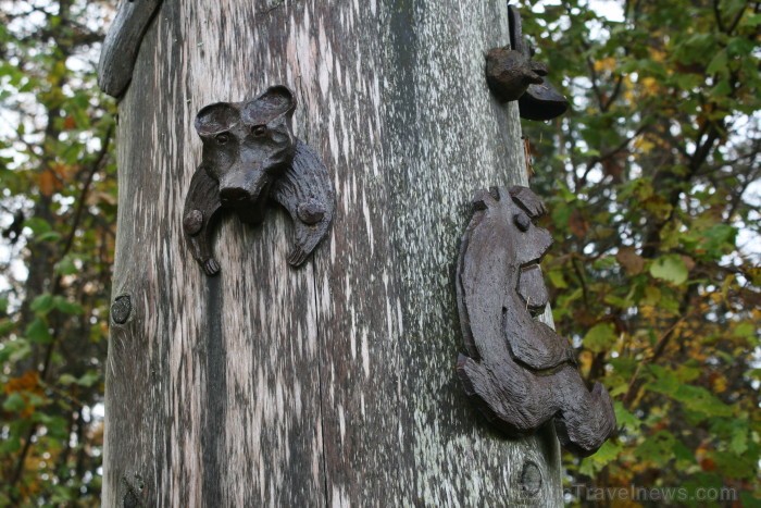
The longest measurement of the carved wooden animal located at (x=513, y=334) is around 26.0 cm.
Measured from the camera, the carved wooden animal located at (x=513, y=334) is 114.6 cm away.
